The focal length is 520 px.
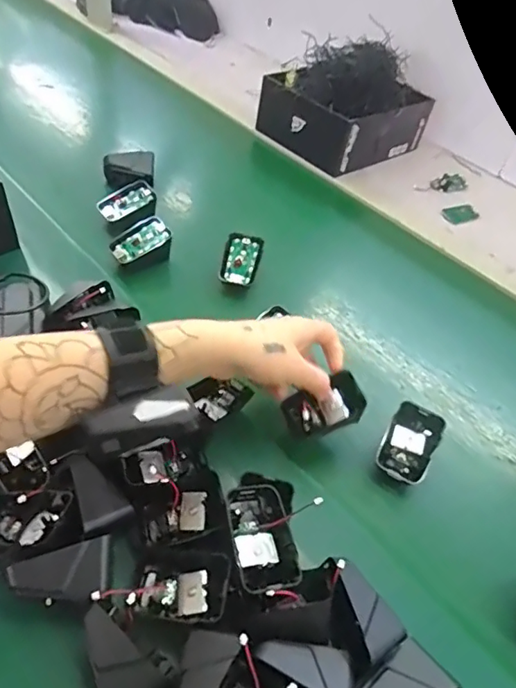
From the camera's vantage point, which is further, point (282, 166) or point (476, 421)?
point (282, 166)

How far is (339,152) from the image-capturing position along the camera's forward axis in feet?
2.618

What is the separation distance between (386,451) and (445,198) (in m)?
0.534

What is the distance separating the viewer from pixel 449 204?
2.692ft

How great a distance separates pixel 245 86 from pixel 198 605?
3.559ft

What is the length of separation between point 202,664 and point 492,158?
3.072 feet

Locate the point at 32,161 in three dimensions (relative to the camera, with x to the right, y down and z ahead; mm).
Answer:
(-442, -357, 1025)

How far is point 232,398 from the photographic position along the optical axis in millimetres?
477

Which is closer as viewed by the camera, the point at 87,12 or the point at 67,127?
the point at 67,127

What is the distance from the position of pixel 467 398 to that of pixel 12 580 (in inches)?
17.27

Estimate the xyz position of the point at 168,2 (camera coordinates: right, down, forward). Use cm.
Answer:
(-21.6, -82.8, 126.9)

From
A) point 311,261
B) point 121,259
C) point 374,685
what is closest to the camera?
point 374,685

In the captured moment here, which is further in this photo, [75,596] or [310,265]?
[310,265]

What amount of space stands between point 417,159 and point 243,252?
0.491 metres

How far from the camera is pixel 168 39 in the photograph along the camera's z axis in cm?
122.2

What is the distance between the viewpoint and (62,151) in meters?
1.014

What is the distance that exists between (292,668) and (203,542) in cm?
9.6

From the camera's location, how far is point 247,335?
0.395 metres

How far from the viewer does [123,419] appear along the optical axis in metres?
0.328

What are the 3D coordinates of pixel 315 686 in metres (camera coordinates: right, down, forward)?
(0.034, 0.203, 0.310)

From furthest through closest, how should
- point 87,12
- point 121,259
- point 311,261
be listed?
point 87,12 → point 311,261 → point 121,259

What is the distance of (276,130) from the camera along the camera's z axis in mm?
864

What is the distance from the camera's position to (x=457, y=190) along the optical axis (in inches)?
33.94
